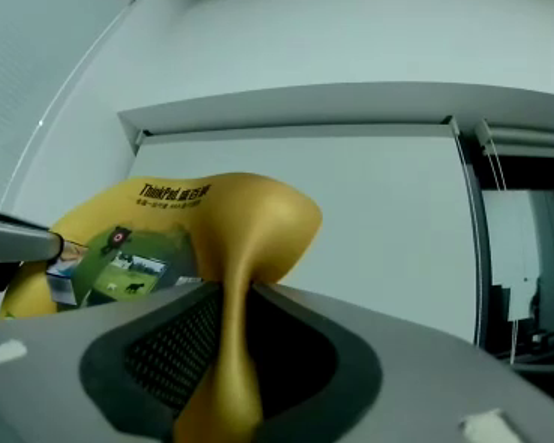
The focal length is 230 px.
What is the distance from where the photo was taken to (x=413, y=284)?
569mm

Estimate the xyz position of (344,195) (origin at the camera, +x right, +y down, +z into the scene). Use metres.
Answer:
(0.198, -0.071, 0.658)

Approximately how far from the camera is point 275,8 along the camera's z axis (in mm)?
784

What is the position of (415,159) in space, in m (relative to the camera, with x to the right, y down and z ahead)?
(0.428, -0.172, 0.641)

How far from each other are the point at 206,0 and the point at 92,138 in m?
1.188

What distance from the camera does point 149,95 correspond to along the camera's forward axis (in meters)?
0.749

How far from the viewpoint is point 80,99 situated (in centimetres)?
58.6

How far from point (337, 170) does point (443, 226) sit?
0.344 meters

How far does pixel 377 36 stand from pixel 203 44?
0.746 m

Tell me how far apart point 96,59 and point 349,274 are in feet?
3.970

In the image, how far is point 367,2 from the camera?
685 millimetres

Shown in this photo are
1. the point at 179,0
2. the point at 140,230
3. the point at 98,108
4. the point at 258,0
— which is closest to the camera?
the point at 140,230

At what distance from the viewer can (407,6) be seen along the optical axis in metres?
0.638

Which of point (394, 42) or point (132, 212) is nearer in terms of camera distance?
point (132, 212)

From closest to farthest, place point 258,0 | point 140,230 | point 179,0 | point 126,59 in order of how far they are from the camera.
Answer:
1. point 140,230
2. point 126,59
3. point 258,0
4. point 179,0

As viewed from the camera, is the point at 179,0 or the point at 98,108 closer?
the point at 98,108

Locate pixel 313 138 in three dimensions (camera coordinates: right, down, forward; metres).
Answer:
(0.125, -0.269, 0.720)

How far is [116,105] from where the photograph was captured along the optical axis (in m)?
0.758

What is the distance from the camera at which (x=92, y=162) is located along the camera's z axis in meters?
0.709

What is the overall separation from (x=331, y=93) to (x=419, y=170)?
1.160 ft

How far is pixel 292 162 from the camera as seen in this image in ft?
2.336

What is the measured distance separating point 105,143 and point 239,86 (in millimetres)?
631

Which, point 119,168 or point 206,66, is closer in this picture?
point 206,66
